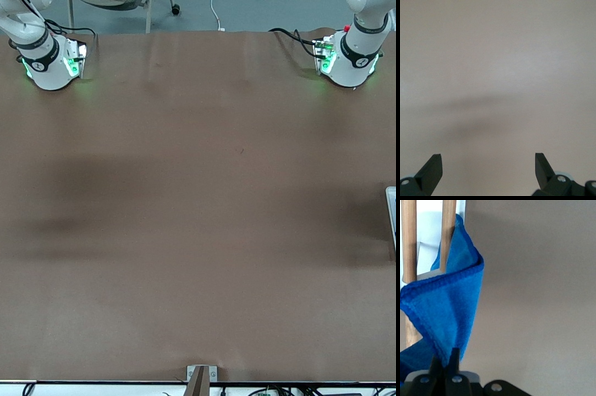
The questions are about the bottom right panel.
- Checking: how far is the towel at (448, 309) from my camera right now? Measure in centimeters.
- It's about 14.2 cm away.
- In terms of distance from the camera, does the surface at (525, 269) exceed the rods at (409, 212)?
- yes
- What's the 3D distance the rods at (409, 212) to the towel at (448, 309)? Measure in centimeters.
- ~12.6 cm
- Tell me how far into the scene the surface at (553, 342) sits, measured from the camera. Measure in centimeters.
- It's about 54.7 cm away.
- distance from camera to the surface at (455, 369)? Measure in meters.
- 0.132 m.
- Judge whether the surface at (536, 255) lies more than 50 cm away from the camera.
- no
